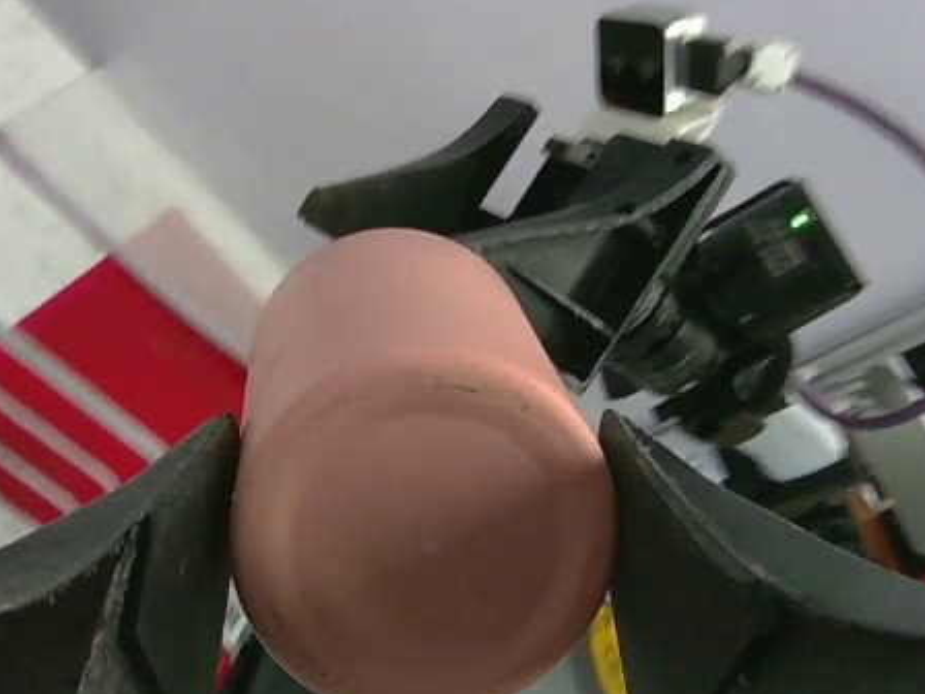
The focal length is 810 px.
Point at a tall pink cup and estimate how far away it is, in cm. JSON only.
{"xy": [424, 511], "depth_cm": 12.0}
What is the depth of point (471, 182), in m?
0.353
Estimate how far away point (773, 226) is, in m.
0.351
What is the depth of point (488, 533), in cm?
12.1
